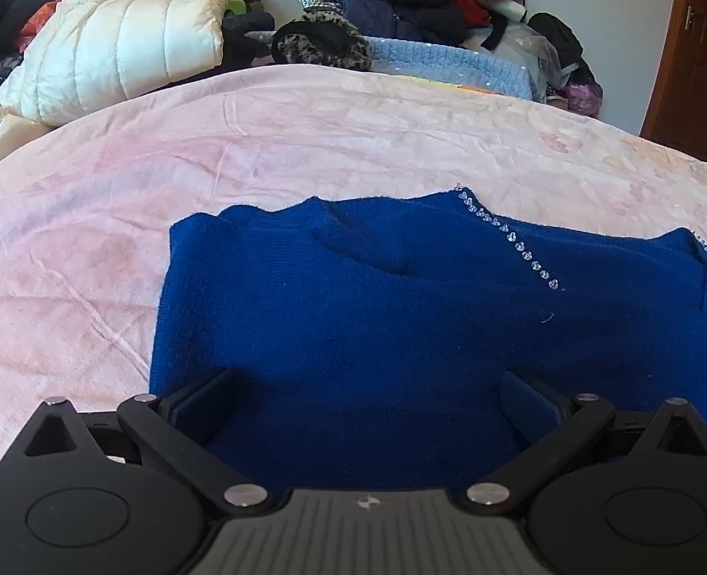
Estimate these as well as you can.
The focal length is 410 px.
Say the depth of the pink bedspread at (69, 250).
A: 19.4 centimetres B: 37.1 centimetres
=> A
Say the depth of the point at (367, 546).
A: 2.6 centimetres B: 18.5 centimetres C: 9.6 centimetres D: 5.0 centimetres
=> D
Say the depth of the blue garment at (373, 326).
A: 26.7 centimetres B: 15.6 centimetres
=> B
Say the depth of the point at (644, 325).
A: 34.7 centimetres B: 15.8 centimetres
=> B
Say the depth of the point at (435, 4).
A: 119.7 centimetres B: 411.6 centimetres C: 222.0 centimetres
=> A
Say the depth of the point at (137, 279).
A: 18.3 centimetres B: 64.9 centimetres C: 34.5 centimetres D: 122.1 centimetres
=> A
